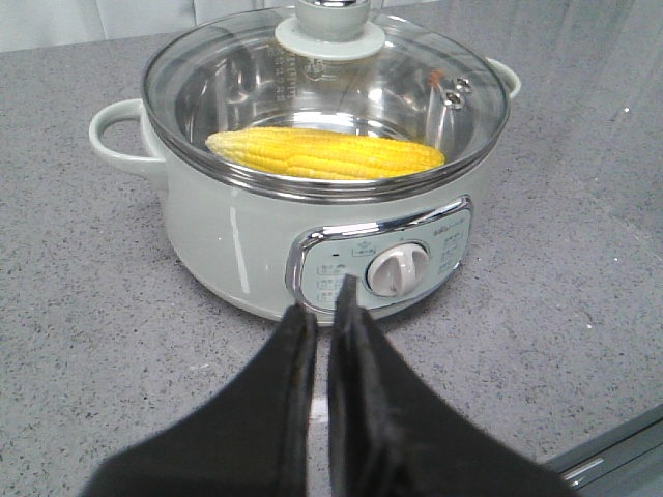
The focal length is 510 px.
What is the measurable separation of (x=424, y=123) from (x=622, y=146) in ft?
0.899

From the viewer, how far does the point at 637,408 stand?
1.097 ft

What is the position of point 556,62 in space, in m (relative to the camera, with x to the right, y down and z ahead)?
(0.295, -0.214, 0.673)

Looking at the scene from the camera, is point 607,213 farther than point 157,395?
Yes

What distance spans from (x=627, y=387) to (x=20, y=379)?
1.308 ft

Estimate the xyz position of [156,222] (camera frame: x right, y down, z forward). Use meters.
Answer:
(-0.149, -0.003, 0.433)

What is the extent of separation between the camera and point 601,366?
35.5 cm

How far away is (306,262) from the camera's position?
285 mm

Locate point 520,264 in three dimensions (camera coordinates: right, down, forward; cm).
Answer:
(15.4, 3.2, 41.7)

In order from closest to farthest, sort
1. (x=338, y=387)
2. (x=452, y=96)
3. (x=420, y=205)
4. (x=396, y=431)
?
(x=396, y=431) → (x=338, y=387) → (x=420, y=205) → (x=452, y=96)

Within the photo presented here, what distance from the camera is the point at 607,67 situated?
0.670m

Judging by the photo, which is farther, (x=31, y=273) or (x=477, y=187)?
(x=31, y=273)

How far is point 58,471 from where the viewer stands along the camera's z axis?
29.0cm

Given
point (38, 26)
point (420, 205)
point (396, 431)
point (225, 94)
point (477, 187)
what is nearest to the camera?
point (396, 431)

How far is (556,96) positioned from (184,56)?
448 millimetres

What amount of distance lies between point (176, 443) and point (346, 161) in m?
0.307

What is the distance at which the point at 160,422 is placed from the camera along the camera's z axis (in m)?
0.313

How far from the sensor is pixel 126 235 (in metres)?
0.420

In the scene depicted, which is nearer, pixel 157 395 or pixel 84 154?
pixel 157 395

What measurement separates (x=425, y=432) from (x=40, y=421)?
319mm

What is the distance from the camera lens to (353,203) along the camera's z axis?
26.7 cm

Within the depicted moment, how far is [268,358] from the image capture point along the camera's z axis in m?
0.094

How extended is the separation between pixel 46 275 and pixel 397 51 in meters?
0.324
